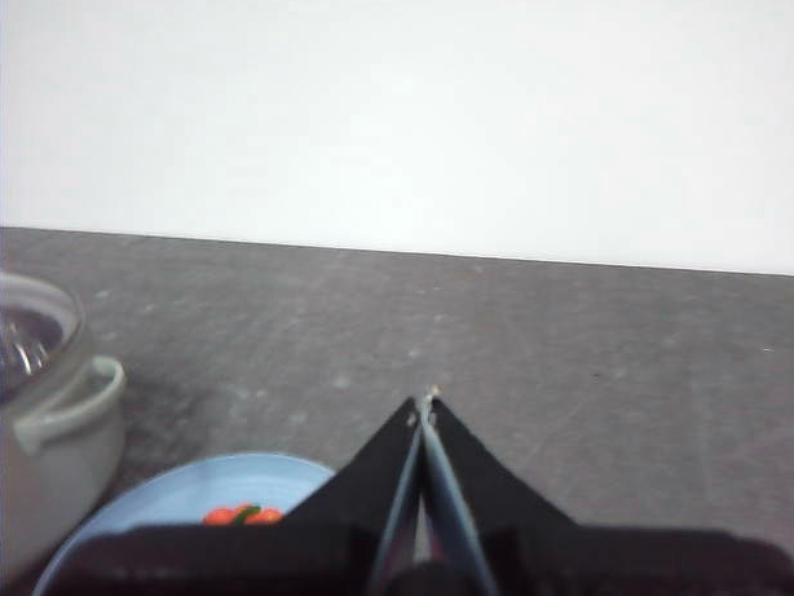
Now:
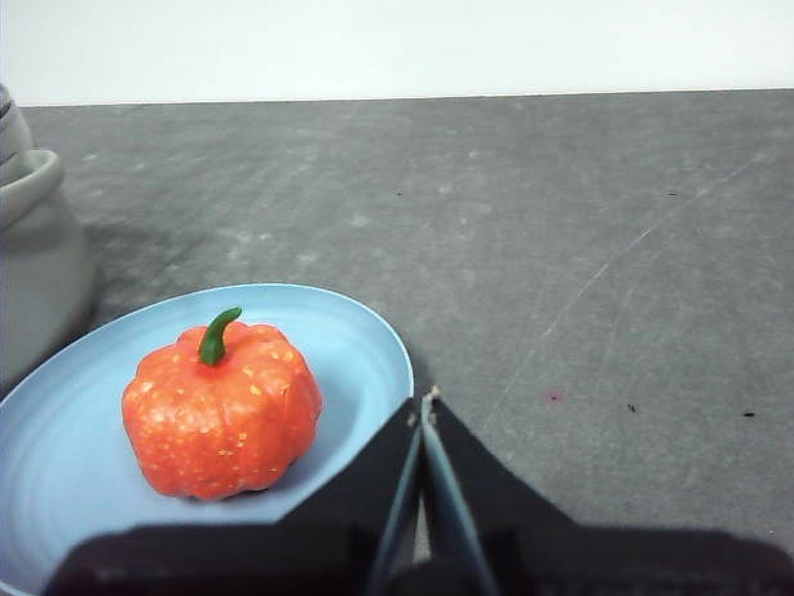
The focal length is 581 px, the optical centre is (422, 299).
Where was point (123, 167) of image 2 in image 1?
[133, 308]
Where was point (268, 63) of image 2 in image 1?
[265, 213]
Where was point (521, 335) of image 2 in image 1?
hidden
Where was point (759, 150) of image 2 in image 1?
[668, 334]
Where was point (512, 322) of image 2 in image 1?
hidden
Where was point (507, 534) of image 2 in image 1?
on the gripper
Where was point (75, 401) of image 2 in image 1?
hidden
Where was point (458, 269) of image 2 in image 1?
hidden
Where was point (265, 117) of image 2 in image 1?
[260, 261]
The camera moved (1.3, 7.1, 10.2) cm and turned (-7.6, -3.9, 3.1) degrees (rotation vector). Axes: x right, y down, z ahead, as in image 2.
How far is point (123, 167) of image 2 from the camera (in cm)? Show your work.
Match in image 1: (133, 308)
Lens distortion: small
Corrected for the turn = (133, 308) rotated by (7.6, 3.9, -3.1) degrees = (178, 246)
Shift in y = 246 - 167 = 79 px
Pixels from centre = 246 - 299 = -53 px
Depth = (focal length * move down - pixels from centre * move ahead) / shift = (581 * 7.1 - (-53) * 10.2) / 79 = (4125.1 - (-540.6)) / 79 = 4665.7 / 79 = 59.1 cm
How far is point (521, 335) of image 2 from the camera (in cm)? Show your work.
Match in image 1: hidden, so can't triangulate
Depth by eye ≈ 33.5 cm
